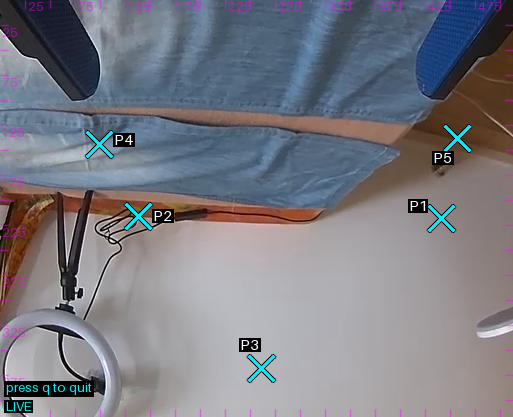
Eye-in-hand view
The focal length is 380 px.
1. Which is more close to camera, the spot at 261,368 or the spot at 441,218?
the spot at 261,368
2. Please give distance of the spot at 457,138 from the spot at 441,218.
~335 mm
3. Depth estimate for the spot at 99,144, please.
~535 mm
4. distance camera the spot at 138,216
~804 mm
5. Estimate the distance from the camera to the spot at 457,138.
~1184 mm
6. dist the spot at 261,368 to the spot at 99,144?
~564 mm
